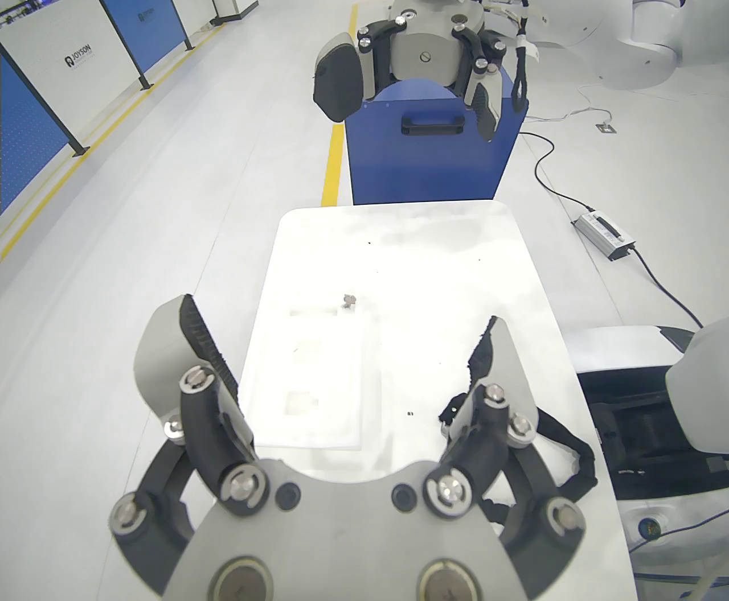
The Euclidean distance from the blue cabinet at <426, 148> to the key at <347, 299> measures 0.44 m.
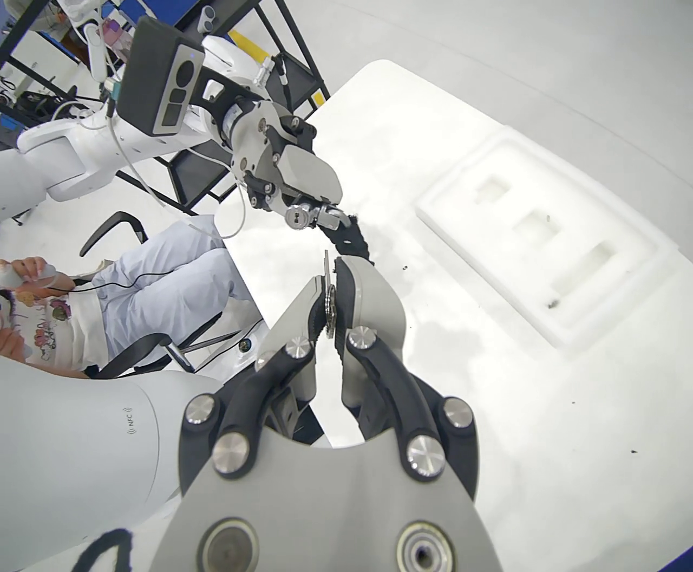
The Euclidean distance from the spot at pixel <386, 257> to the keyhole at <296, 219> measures 0.33 m.
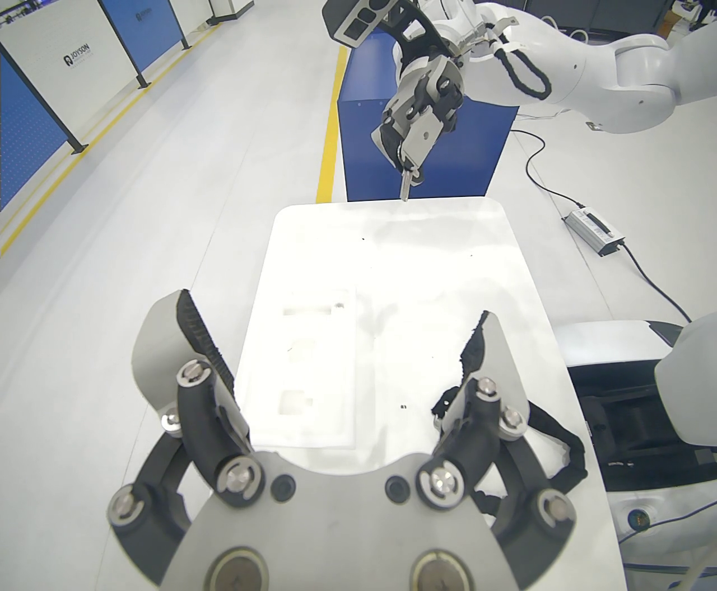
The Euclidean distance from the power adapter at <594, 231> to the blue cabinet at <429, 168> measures 1.17 m.
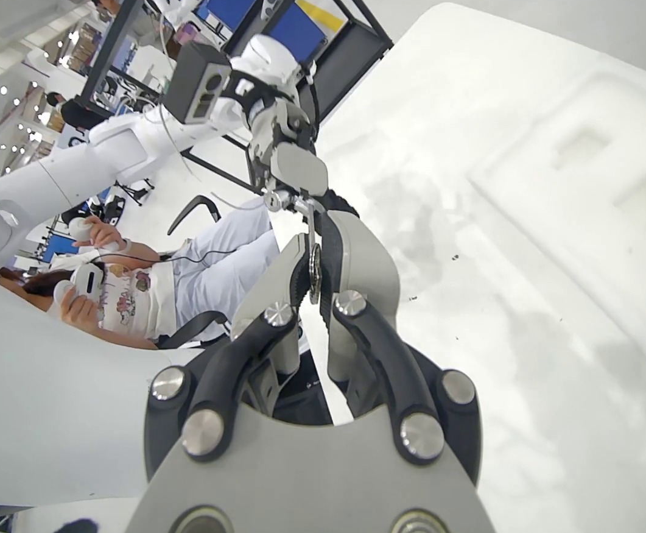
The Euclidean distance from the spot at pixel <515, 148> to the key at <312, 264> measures 0.37 m.
